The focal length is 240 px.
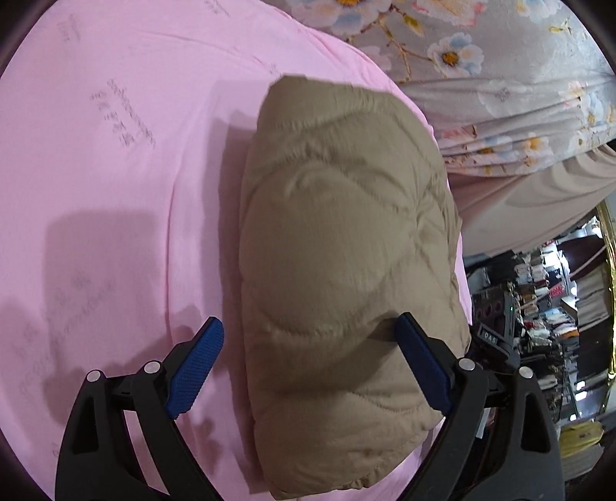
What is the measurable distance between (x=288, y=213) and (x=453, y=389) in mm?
106

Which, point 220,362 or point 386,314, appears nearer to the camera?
point 386,314

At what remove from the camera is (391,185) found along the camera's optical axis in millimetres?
128

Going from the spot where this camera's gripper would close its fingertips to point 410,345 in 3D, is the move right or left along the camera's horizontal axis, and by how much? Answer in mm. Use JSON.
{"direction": "right", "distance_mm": 45}

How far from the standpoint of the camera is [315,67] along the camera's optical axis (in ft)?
1.026

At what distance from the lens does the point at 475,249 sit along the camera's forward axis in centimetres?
114.9

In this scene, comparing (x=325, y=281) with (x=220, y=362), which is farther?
(x=220, y=362)

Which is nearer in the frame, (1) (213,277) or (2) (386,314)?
(2) (386,314)

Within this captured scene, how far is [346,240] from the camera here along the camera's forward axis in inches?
4.40

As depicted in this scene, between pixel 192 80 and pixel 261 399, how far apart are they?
9.87 inches

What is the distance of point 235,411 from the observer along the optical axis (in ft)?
0.476

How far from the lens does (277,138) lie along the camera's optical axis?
0.131 m

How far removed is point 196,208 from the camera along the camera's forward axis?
0.478ft

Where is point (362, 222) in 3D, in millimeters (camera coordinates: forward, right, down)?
(116, 27, -19)

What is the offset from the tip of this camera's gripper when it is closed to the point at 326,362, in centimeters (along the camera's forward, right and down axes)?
(-2.3, 0.9, 1.5)

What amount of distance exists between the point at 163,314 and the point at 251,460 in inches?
5.53

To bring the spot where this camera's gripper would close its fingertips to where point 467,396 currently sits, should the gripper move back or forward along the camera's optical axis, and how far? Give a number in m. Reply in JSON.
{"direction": "back", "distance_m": 0.079}

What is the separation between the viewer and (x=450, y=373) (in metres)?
0.065

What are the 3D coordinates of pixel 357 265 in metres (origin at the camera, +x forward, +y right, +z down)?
(0.111, 0.023, 0.002)

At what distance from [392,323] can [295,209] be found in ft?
0.246

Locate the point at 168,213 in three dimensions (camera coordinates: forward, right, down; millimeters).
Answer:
(135, -93, -31)

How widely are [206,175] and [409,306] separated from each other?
156mm

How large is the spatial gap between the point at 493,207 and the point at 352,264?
1085mm

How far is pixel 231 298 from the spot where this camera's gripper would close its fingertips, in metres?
0.060

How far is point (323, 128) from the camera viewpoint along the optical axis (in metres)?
0.129
